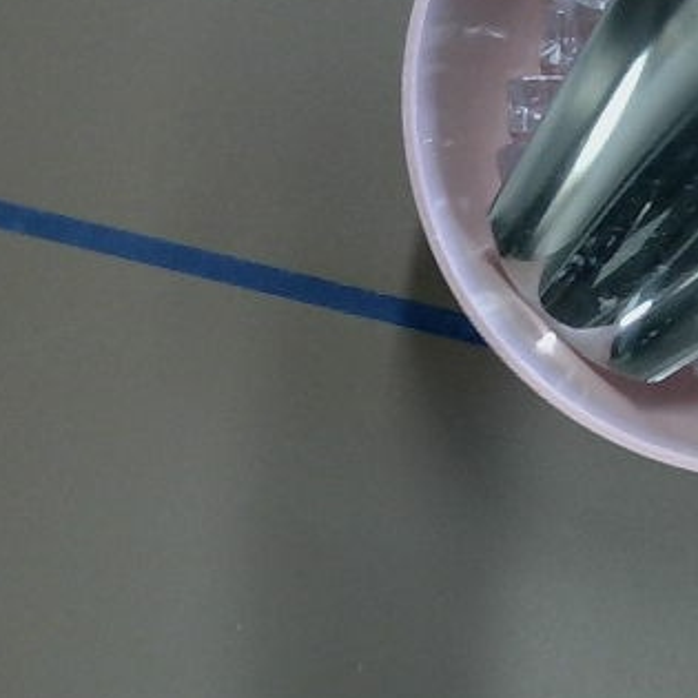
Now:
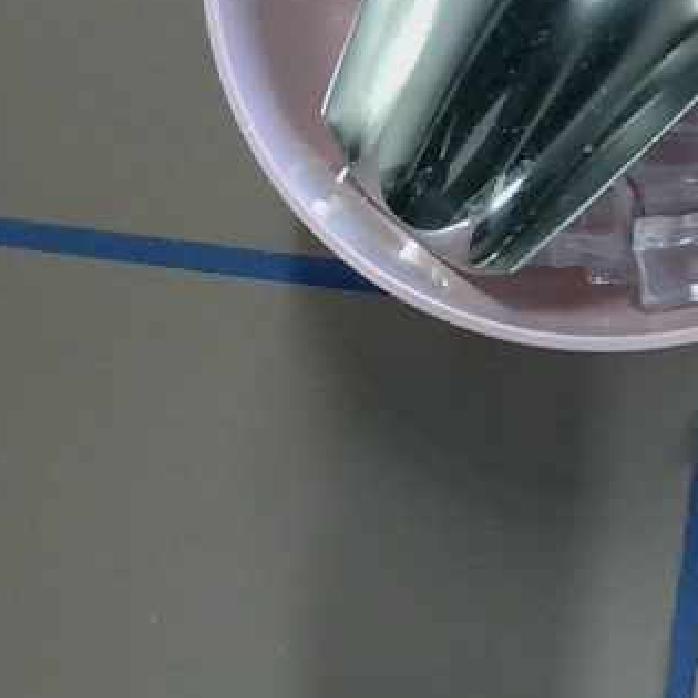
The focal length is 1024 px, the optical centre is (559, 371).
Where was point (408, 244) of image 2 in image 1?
[547, 335]
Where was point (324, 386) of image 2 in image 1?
[421, 427]
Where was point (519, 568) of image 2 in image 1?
[589, 613]
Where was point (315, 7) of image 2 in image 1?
[477, 92]
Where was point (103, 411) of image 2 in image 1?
[203, 426]
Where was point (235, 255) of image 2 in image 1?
[347, 293]
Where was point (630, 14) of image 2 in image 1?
out of view
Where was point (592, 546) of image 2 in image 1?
[658, 600]
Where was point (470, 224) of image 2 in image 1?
[614, 327]
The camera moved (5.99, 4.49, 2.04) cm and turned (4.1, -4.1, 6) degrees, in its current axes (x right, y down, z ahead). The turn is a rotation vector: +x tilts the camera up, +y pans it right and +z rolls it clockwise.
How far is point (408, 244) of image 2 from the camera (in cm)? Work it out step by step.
In image 1: (547, 335)
Lens distortion: small
Without the rotation = (547, 335) rotated by (-4.1, 4.1, -6) degrees = (620, 406)
Parallax in x = 620 − 408 = 212 px
Pixels from centre = 620 − 559 = 61 px
Depth = (focal length × move right − pixels from centre × move ahead) / parallax = (1024 × 5.99 − 61 × 2.04) / 212 = (6133.76 − 124.44) / 212 = 6009.32 / 212 = 28.3 cm
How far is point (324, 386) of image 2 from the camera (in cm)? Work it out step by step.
In image 1: (421, 427)
Lens distortion: small
Without the rotation = (421, 427) rotated by (-4.1, 4.1, -6) degrees = (505, 511)
Parallax in x = 505 − 324 = 181 px
Pixels from centre = 505 − 559 = -54 px
Depth = (focal length × move right − pixels from centre × move ahead) / parallax = (1024 × 5.99 − (-54) × 2.04) / 181 = (6133.76 − (-110.16)) / 181 = 6243.92 / 181 = 34.5 cm
